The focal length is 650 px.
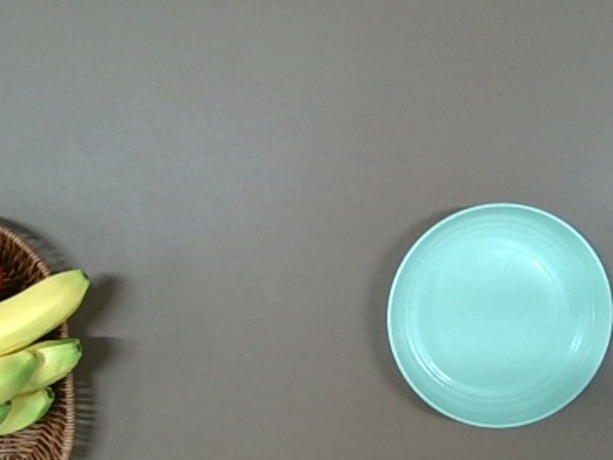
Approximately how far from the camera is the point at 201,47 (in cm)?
59.1

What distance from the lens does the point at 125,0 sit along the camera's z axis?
0.596 metres

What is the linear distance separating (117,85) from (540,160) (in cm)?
38.3

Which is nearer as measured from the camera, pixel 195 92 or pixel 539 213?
pixel 539 213

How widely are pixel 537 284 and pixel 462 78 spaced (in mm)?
196

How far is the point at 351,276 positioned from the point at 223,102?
7.56 inches

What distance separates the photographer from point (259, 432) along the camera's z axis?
58.9 centimetres

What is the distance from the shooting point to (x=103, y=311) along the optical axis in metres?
0.600

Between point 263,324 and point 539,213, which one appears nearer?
point 539,213

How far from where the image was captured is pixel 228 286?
591 mm

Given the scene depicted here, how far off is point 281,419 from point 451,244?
0.223 metres

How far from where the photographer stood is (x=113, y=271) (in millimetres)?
599

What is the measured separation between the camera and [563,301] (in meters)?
0.561

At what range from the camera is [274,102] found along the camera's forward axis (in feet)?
1.925

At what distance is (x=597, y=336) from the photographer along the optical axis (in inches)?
21.43

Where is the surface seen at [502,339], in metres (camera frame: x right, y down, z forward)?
(0.179, 0.100, 0.567)

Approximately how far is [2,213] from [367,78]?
0.349m

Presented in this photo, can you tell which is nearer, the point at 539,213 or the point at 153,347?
the point at 539,213

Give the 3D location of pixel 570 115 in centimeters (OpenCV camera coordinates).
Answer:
(23.7, -10.3, 56.6)

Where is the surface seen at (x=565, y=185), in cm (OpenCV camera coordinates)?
(23.4, -4.1, 56.6)

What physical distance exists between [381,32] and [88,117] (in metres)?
0.270
